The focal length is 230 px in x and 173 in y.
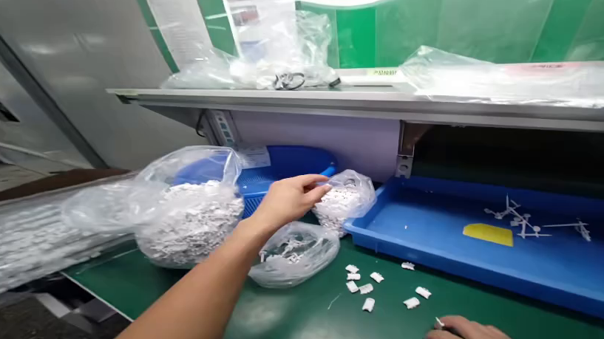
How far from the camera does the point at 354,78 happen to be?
56.3 centimetres

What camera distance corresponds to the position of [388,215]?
0.55 metres

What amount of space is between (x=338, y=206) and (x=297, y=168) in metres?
0.30

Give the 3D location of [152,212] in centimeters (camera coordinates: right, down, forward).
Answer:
(-21.3, 8.6, 40.9)

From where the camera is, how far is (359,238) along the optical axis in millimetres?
457

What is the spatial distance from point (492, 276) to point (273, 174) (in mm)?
689

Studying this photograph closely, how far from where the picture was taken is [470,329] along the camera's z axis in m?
0.23

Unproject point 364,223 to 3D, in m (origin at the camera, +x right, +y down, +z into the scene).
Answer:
(0.144, 0.167, 0.519)

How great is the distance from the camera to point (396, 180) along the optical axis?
68.5 centimetres

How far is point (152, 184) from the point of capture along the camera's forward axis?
17.86 inches

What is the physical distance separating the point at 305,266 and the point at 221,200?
222mm

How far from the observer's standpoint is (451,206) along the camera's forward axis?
55.4 centimetres

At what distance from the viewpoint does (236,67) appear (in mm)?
593

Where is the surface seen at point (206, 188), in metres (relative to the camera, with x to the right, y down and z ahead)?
(-0.173, 0.050, 0.503)

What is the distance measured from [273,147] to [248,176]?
0.495 feet

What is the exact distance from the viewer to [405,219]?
0.53 m
